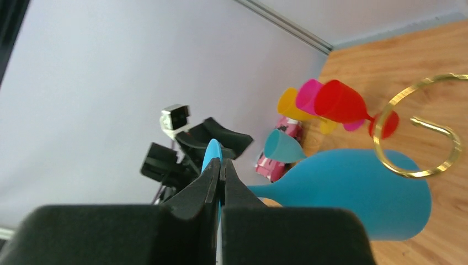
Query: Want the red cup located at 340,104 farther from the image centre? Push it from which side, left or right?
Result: left
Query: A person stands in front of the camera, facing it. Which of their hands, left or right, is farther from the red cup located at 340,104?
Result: right
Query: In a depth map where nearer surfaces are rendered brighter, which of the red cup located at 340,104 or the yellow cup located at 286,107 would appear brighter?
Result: the red cup
